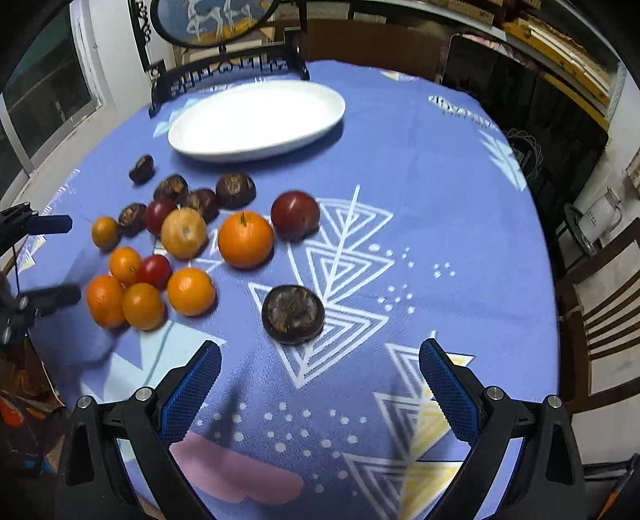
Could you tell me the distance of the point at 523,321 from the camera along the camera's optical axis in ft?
0.526

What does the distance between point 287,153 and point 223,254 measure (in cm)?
16.2

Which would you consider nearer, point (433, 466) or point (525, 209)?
point (433, 466)

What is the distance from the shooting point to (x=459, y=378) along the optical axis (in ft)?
0.251

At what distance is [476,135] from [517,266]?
0.267 metres

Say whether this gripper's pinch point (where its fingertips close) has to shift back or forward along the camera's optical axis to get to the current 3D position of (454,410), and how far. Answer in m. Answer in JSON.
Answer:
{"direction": "back", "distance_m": 0.057}

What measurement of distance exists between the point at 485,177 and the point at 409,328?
0.781ft

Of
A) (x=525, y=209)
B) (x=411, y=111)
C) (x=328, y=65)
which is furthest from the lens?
(x=328, y=65)

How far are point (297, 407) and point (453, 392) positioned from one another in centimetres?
10.0

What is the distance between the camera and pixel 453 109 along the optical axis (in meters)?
0.360

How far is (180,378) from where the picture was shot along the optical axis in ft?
0.254

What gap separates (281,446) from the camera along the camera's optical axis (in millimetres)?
125

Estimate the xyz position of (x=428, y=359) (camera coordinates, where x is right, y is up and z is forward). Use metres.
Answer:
(0.049, -0.040, 0.101)

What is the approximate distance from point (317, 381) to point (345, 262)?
9.4cm

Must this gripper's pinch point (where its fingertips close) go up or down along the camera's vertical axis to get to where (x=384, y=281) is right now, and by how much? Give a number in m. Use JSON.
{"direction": "up", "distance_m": 0.029}

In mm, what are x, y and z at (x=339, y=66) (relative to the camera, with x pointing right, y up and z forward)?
(49, 557, 494)

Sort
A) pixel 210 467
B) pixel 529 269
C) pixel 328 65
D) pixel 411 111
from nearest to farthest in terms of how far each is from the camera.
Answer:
pixel 210 467
pixel 529 269
pixel 411 111
pixel 328 65

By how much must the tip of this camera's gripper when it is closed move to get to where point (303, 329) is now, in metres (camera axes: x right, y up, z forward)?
(-0.012, 0.002, 0.018)

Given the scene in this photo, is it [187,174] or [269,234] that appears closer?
[269,234]

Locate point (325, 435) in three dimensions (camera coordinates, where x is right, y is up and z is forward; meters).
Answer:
(0.002, -0.102, 0.129)

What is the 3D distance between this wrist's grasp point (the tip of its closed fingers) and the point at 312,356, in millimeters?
35

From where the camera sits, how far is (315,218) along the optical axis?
19.4 cm

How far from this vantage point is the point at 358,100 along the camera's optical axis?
0.360 metres

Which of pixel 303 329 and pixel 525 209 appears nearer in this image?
pixel 303 329

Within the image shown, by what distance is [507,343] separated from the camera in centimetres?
15.3

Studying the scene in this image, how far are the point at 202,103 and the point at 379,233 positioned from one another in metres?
0.369

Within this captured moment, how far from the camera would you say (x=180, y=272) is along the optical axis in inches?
6.20
